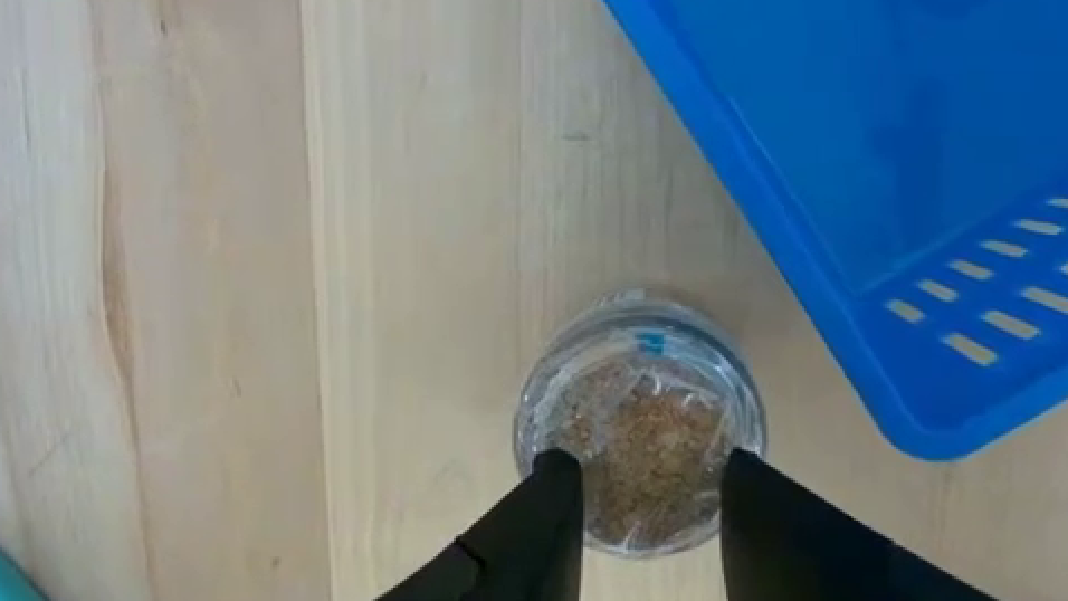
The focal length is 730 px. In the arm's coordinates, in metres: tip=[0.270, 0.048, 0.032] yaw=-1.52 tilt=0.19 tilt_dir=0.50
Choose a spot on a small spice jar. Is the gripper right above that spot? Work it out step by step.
Small spice jar: at (642, 394)
Spot straight below the gripper: (647, 484)
Gap right in the image ≈ -0.001 m
Gap up in the image ≈ 0.016 m
Image right, in the arm's axes = (cos(yaw), sin(yaw)) = (cos(-1.52), sin(-1.52)) = (0.051, -0.999)
Image up, in the arm's axes = (-sin(yaw), cos(yaw)) = (0.999, 0.051)
Move = gap right × image right + gap up × image up = -0.001 × (0.051, -0.999) + 0.016 × (0.999, 0.051) = (0.016, 0.002) m
New position = tip + move = (0.270, 0.048) + (0.016, 0.002) = (0.286, 0.050) m
Distance to move = √(0.016² + 0.002²) = 0.016 m
Lined up (within 0.02 m)? 0.016 < 0.02, so yes
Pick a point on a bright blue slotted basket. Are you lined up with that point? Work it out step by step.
Bright blue slotted basket: at (988, 117)
Spot straight below the gripper: (647, 484)
Gap right in the image ≈ 0.063 m
Gap up in the image ≈ 0.059 m
Image right, in the arm's axes = (cos(yaw), sin(yaw)) = (cos(-1.52), sin(-1.52)) = (0.051, -0.999)
Image up, in the arm's axes = (-sin(yaw), cos(yaw)) = (0.999, 0.051)
Move = gap right × image right + gap up × image up = 0.063 × (0.051, -0.999) + 0.059 × (0.999, 0.051) = (0.062, -0.060) m
New position = tip + move = (0.270, 0.048) + (0.062, -0.060) = (0.332, -0.012) m
Distance to move = √(0.062² + (-0.060)²) = 0.086 m
Lined up (within 0.02 m)? 0.086 ≥ 0.02, so no
